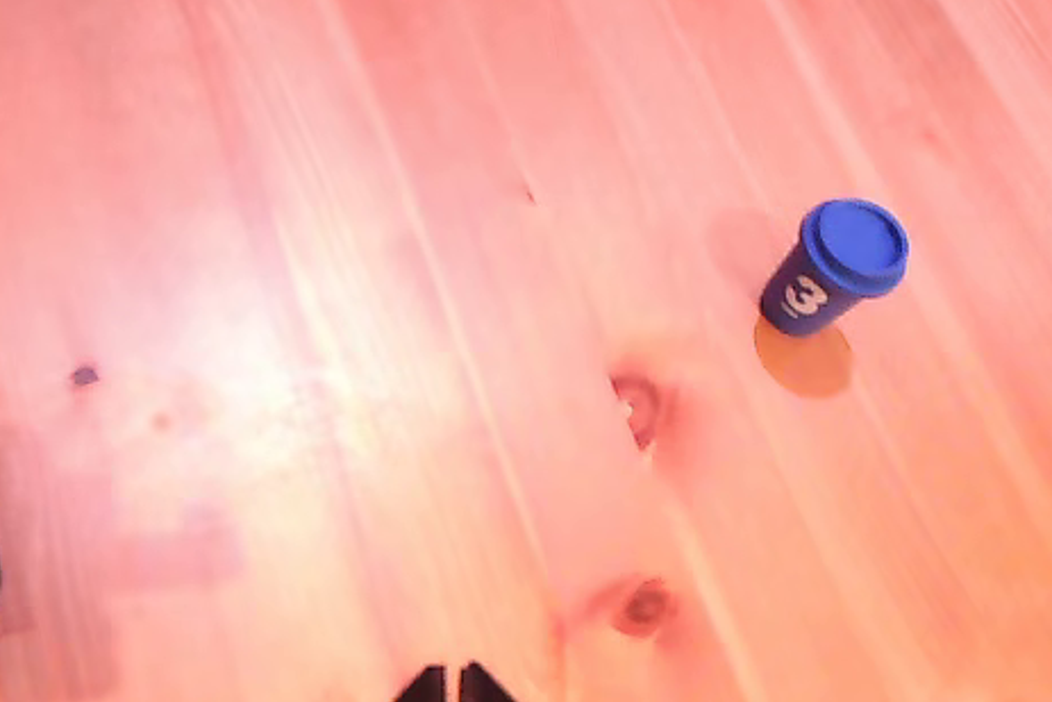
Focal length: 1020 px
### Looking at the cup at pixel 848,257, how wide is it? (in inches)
Around 1.2 inches.

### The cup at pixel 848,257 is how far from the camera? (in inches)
Around 12.8 inches.

